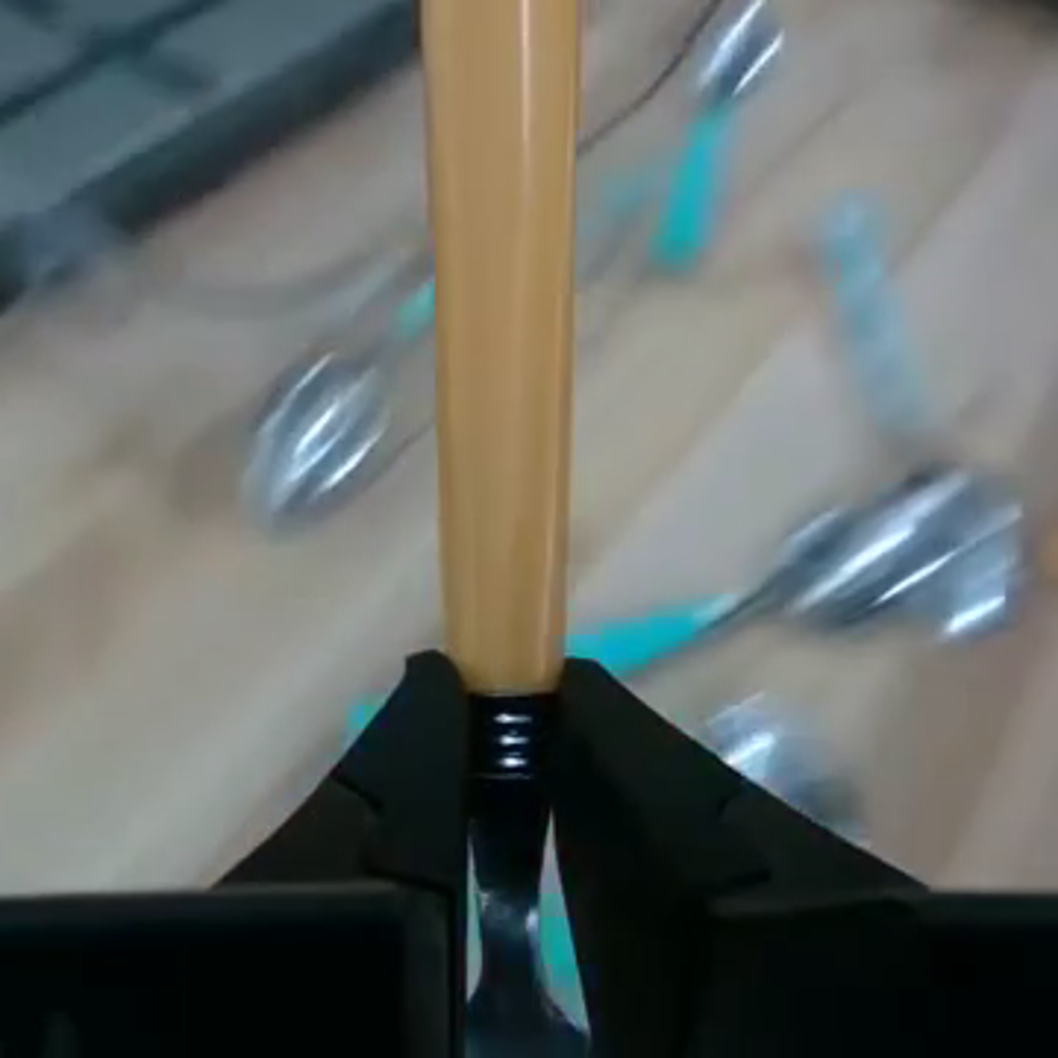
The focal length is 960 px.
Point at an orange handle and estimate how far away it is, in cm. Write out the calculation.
Pixel: (486, 289)
Edge pixels: (439, 346), (571, 346)
Size in the image = 571 − 439 = 132 px
Physical size ≈ 1.3 cm
Depth = focal length × physical size / size in the image = 960 × 1.3 / 132 = 9.5 cm
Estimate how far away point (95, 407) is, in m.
0.329
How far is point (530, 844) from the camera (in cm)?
9.9
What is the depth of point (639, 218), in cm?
40.4
